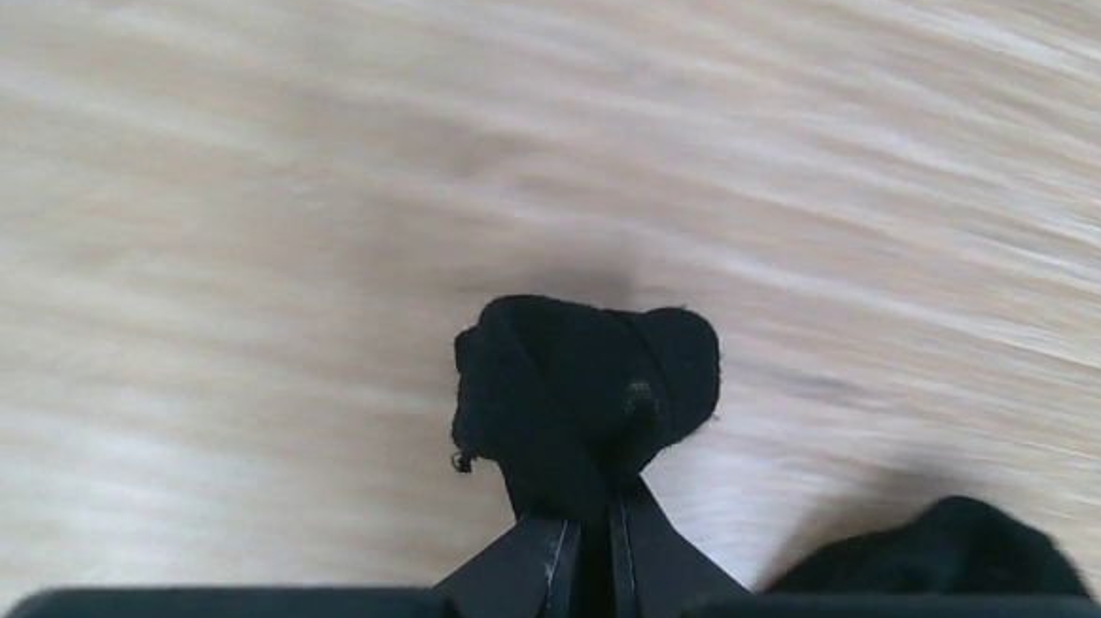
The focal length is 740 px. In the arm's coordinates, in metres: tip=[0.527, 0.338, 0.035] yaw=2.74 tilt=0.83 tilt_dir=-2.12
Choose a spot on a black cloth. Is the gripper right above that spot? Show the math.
Black cloth: pixel (574, 390)
Where the gripper would land: (587, 478)
Error right in the picture ≈ -0.006 m
Error up in the picture ≈ 0.020 m
Picture right, in the arm's axes = (cos(yaw), sin(yaw)) = (cos(2.74), sin(2.74)) = (-0.920, 0.391)
Picture up, in the arm's axes = (-sin(yaw), cos(yaw)) = (-0.391, -0.920)
Move = error right × picture right + error up × picture up = -0.006 × (-0.920, 0.391) + 0.020 × (-0.391, -0.920) = (-0.002, -0.021) m
Goal = tip + move = (0.527, 0.338) + (-0.002, -0.021) = (0.525, 0.317) m
Length of the move = √((-0.002)² + (-0.021)²) = 0.021 m
Lined up (within 0.02 m)? 0.021 ≥ 0.02, so no
